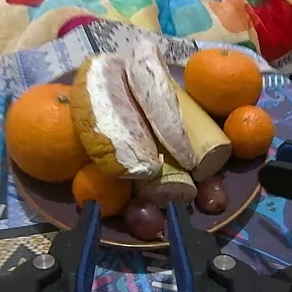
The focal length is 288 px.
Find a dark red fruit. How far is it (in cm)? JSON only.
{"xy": [144, 219], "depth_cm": 15.0}
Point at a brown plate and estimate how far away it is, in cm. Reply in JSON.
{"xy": [129, 244], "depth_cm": 14.3}
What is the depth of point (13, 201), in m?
0.182
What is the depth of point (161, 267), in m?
0.155
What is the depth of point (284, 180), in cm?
12.4
